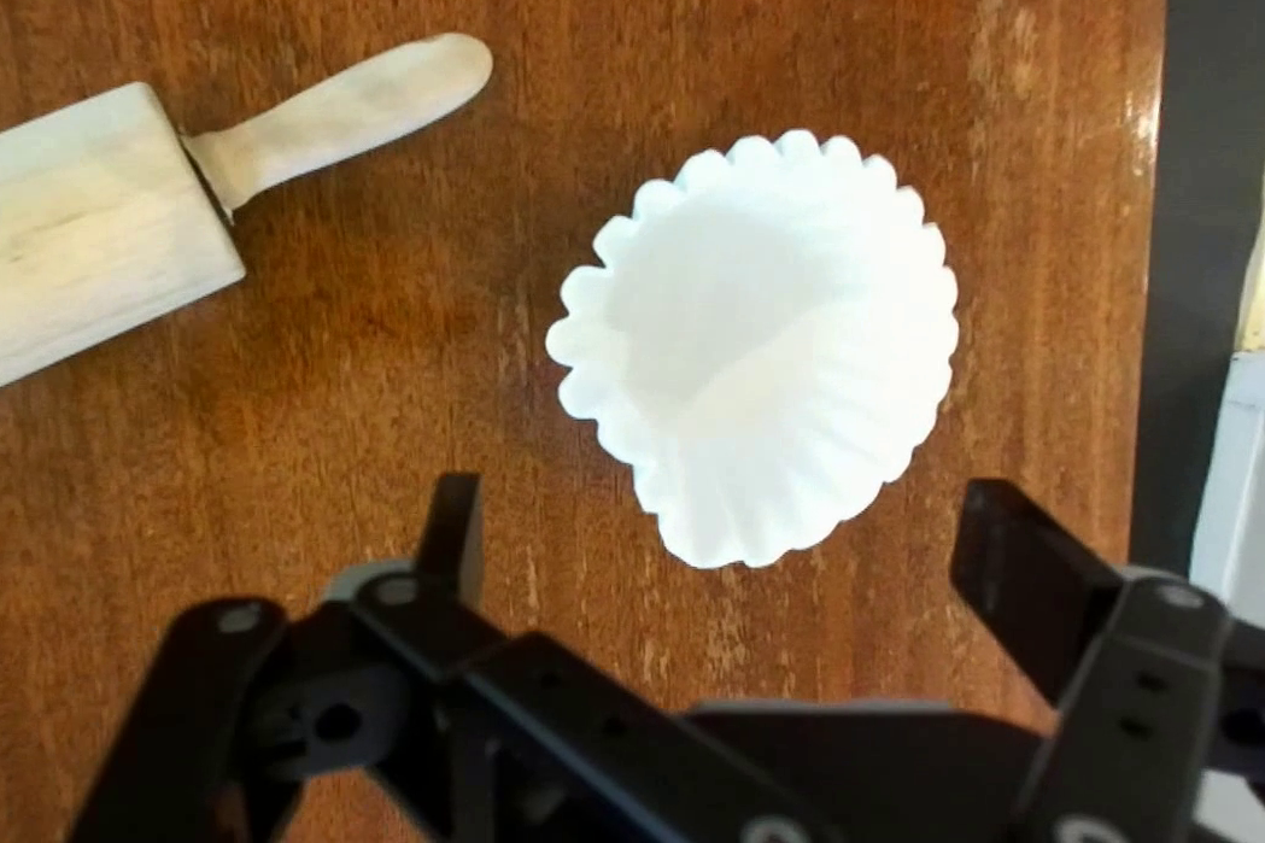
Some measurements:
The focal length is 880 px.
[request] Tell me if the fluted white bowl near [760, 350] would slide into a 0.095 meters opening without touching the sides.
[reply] No.
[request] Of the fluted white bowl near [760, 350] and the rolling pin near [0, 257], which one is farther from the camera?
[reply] I think the fluted white bowl.
